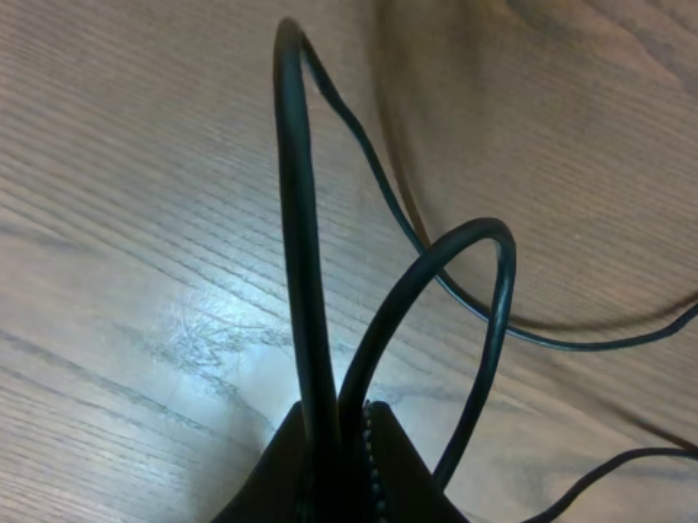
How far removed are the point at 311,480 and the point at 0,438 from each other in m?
0.283

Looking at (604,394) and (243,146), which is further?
(604,394)

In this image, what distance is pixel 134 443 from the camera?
267mm

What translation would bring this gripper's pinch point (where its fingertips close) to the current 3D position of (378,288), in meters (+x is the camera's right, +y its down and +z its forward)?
(0.018, -0.020, 0.154)

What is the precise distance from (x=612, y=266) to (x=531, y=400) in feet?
0.277

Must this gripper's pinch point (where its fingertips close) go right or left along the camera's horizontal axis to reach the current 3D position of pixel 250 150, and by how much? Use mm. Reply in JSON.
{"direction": "left", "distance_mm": 46}

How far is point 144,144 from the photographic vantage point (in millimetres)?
232

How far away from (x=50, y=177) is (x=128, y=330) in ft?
0.288

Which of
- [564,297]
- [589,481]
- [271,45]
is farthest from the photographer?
[589,481]

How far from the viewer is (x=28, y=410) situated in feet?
0.861

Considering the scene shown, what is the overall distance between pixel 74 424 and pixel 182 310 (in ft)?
0.316

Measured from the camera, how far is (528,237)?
9.59 inches

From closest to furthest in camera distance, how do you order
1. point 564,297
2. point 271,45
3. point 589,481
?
1. point 271,45
2. point 564,297
3. point 589,481

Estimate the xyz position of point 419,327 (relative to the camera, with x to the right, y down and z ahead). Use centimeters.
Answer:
(3.8, 3.5, 25.4)

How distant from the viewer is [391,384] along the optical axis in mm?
261

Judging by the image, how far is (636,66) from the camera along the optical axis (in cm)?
22.7

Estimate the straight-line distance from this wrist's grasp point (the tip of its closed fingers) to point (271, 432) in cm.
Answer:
18.7

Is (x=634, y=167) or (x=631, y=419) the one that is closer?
(x=634, y=167)

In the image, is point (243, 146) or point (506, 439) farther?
point (506, 439)

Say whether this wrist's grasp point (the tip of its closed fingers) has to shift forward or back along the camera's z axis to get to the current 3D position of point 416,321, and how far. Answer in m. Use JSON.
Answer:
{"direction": "forward", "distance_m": 0.158}

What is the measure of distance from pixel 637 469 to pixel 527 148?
19.7 cm

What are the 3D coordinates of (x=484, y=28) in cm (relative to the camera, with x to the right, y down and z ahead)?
(6.4, -11.0, 22.2)

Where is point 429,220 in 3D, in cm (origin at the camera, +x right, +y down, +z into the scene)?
(4.1, -2.1, 24.1)

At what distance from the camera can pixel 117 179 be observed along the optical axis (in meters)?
0.236

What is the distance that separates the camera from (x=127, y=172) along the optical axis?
9.25 inches

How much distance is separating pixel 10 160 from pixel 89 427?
15.1 cm

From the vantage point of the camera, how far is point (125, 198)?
23.8cm
